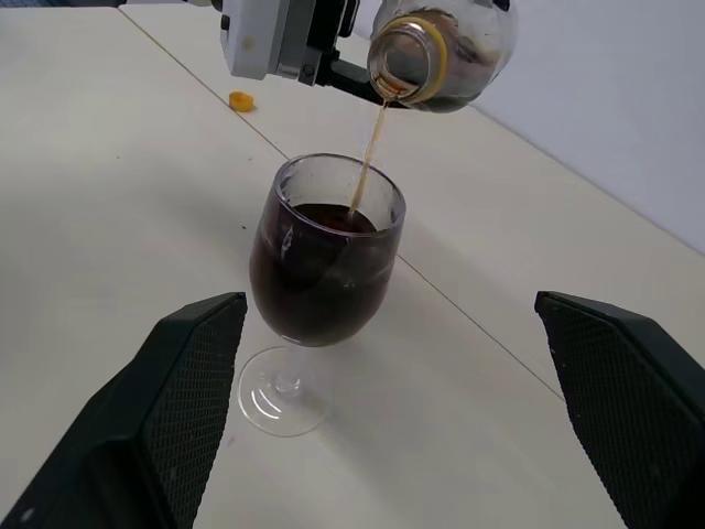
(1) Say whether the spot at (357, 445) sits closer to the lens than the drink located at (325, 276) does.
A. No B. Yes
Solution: A
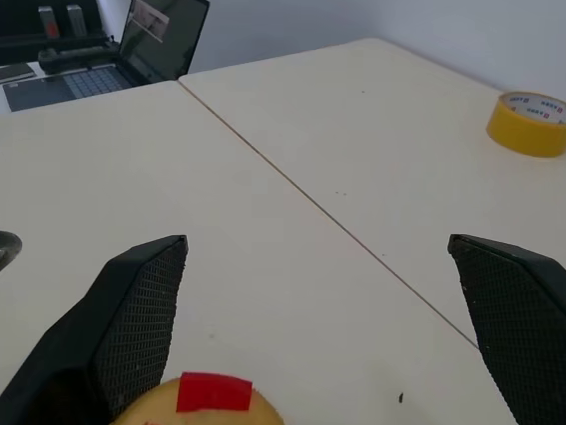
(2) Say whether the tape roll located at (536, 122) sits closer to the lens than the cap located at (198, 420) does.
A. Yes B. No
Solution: B
